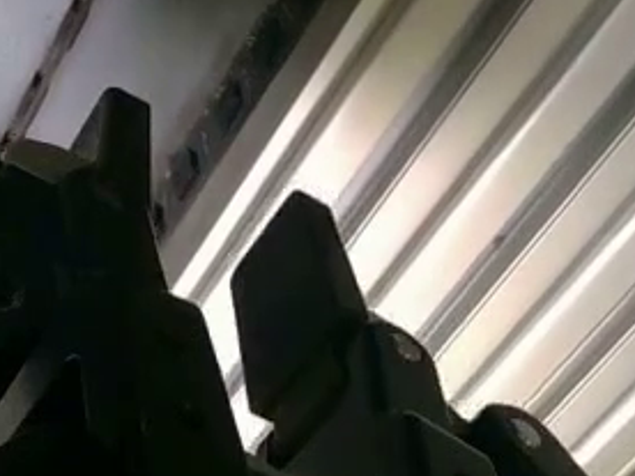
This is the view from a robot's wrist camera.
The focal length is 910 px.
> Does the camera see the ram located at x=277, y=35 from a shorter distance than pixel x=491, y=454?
No
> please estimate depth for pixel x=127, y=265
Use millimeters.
100 mm
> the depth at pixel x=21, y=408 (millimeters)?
93 mm
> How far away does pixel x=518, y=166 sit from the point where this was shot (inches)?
8.8 in
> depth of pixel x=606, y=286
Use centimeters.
24.4 cm
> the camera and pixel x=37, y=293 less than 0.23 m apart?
Yes
